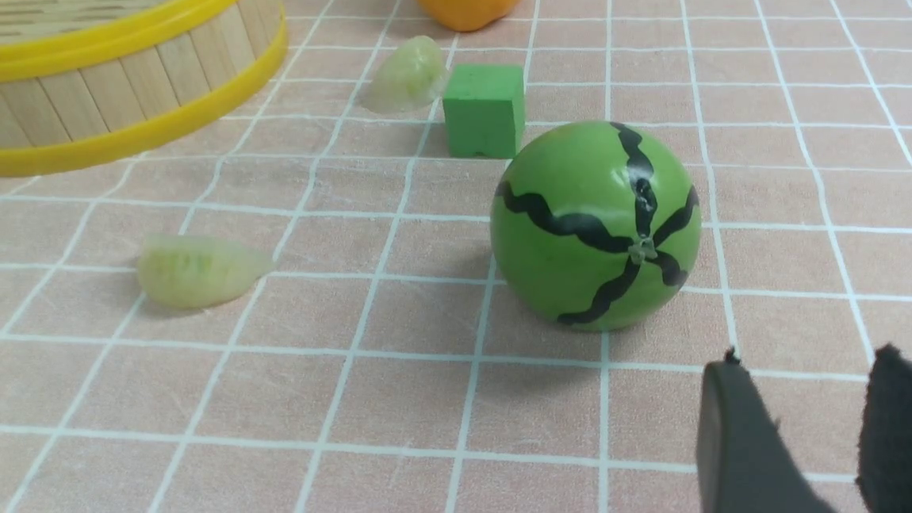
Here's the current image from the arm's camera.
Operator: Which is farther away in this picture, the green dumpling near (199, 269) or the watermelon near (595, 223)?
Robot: green dumpling
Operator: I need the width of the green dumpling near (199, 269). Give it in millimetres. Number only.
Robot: 30
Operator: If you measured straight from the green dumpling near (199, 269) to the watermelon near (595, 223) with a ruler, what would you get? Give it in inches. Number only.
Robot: 6.7
